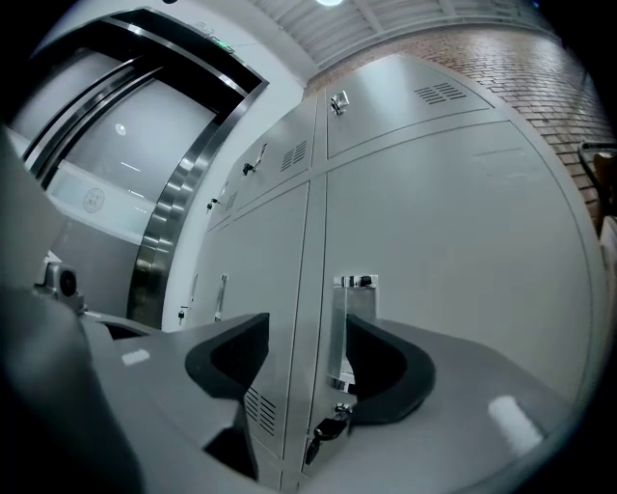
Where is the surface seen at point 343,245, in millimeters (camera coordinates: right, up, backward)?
(37, -1, -146)

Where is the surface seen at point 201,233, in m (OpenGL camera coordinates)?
(-0.482, 0.047, -0.571)

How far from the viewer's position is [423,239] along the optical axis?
0.100 meters

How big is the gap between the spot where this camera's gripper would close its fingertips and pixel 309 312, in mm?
44

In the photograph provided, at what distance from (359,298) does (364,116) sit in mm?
277

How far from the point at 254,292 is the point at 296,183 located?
191 millimetres

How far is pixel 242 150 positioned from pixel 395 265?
3.470ft

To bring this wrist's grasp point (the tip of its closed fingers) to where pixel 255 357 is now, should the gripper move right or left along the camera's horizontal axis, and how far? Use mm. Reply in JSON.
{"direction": "left", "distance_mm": 23}

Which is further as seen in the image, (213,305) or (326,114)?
(213,305)

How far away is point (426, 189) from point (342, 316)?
14.1cm

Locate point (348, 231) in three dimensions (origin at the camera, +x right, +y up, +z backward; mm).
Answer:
(42, 14, -148)

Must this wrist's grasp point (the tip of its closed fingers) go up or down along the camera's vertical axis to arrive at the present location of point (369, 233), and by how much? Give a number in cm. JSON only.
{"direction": "up", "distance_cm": 6.3}

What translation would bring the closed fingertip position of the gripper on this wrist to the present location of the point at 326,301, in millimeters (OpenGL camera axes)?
(25, -4, -32)

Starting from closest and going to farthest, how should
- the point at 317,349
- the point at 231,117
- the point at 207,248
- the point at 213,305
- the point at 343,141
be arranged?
1. the point at 317,349
2. the point at 343,141
3. the point at 213,305
4. the point at 207,248
5. the point at 231,117

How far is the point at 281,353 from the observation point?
0.148 m

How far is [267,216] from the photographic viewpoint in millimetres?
261

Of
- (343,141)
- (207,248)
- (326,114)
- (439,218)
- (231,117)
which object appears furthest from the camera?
(231,117)

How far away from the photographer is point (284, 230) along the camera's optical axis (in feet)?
0.706

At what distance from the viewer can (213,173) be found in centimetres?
64.1

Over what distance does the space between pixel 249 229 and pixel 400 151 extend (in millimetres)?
288

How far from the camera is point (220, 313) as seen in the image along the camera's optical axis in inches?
10.62

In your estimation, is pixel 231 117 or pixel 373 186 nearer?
pixel 373 186

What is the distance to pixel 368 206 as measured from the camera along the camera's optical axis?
142 millimetres

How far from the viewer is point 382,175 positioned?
0.141 meters

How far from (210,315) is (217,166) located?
29.17 inches

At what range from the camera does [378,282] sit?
11.4 centimetres

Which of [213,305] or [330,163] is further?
[213,305]
